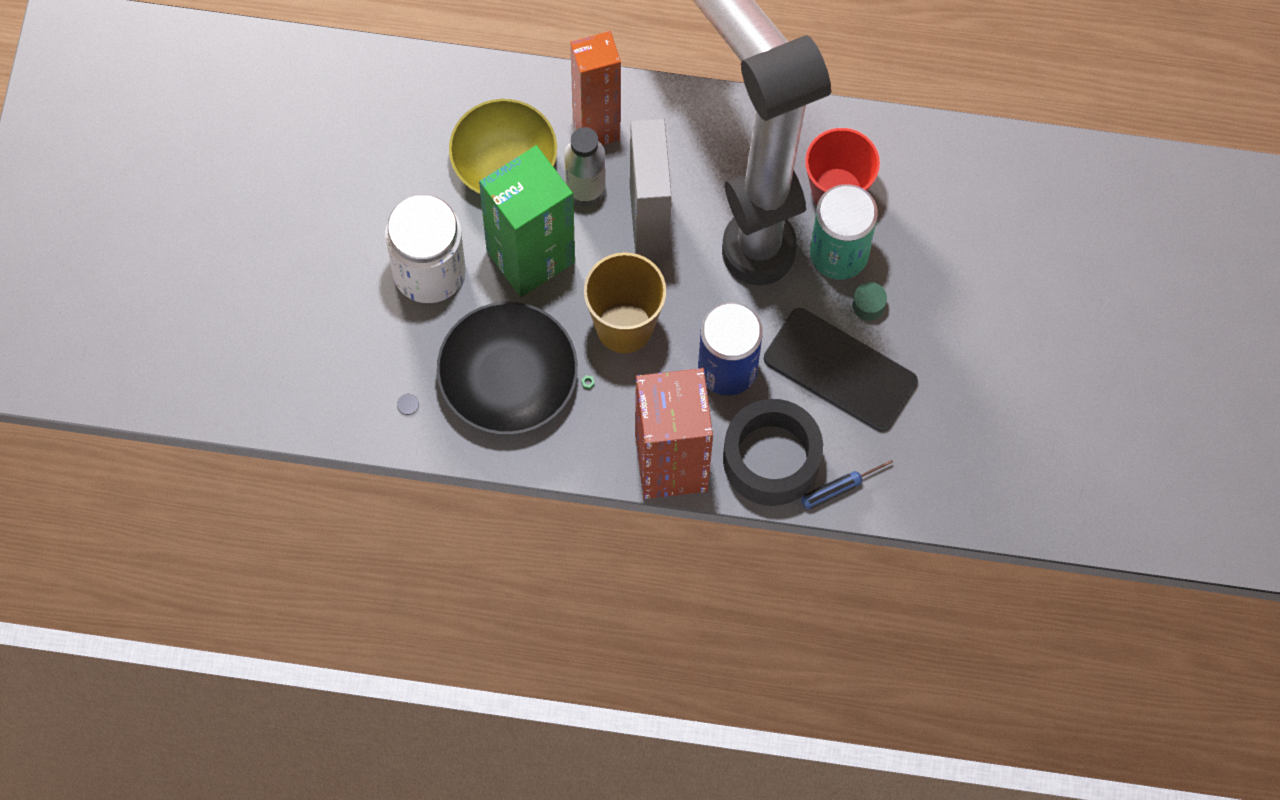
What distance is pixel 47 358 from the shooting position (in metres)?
3.250

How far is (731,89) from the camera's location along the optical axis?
11.042ft

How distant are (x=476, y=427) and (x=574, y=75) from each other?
397mm

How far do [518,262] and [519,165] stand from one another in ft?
0.385

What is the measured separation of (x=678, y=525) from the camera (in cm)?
411.4

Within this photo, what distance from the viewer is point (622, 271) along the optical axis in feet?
10.531

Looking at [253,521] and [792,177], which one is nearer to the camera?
[792,177]

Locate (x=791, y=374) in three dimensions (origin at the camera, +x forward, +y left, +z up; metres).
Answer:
(3.243, -0.166, 0.028)

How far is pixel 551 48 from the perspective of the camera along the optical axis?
435.6cm

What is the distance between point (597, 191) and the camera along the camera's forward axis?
129.45 inches

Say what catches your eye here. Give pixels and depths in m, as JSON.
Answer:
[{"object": "box", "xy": [650, 189], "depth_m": 3.127}]

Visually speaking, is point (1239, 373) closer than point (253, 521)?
Yes

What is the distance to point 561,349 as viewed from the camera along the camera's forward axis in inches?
127.55

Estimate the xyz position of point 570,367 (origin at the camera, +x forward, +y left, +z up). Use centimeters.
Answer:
(322.7, 7.6, 3.6)

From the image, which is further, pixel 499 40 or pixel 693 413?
pixel 499 40

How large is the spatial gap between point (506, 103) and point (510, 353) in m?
0.291

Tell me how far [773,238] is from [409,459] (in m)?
0.463

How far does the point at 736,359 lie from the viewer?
3.131m
